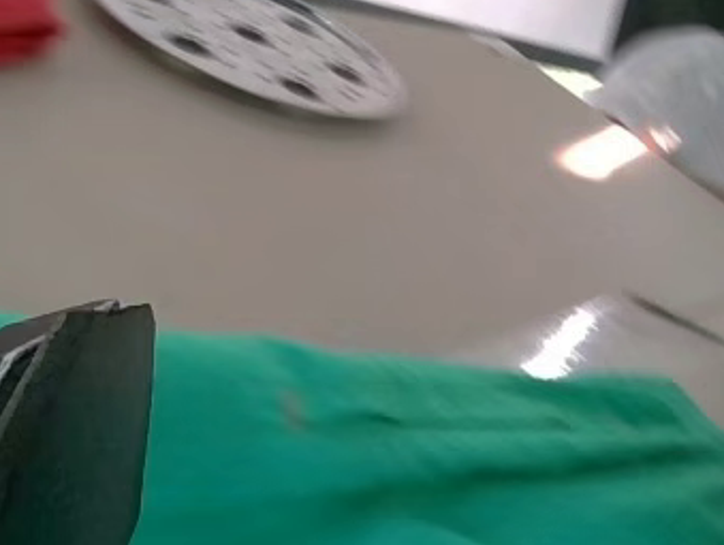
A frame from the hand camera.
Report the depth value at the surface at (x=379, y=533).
Around 22.5 centimetres.
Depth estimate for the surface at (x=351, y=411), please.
Around 24.2 centimetres.
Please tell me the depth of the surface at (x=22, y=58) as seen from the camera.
Around 42.6 centimetres.
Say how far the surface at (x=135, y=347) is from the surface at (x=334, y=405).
Around 15.1 centimetres.
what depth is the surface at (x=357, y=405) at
Around 24.6 centimetres.
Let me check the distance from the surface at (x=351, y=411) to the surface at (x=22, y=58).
Around 29.1 centimetres.
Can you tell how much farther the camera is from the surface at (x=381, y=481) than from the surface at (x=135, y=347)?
Around 13.8 centimetres.
